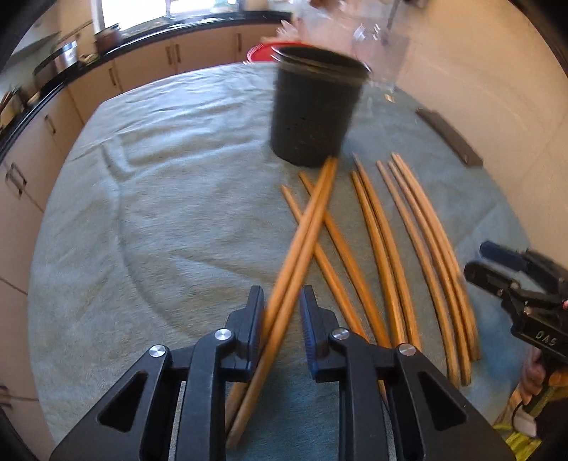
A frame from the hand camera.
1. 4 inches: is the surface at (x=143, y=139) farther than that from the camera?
Yes
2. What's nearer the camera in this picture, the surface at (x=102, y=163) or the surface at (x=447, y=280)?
The surface at (x=447, y=280)
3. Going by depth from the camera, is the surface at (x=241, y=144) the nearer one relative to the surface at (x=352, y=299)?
No
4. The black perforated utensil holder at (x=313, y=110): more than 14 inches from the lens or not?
No
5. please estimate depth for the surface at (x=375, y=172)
Approx. 8.3 inches
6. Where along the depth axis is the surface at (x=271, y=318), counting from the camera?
Approx. 4.9 inches
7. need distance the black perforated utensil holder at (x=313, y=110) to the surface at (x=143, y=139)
Approx. 8.1 inches
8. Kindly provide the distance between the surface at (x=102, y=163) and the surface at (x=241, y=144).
Approx. 7.0 inches
